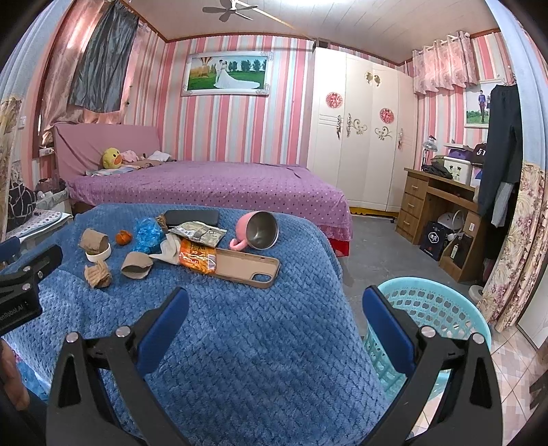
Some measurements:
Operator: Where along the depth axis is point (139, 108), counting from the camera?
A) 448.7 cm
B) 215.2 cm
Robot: B
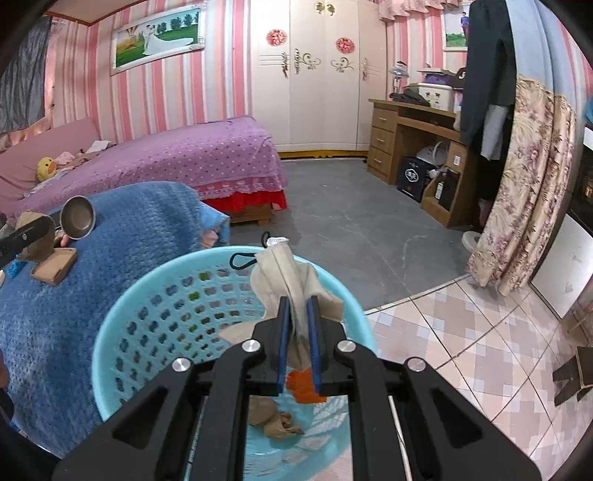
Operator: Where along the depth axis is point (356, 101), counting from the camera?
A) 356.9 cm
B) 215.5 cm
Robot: B
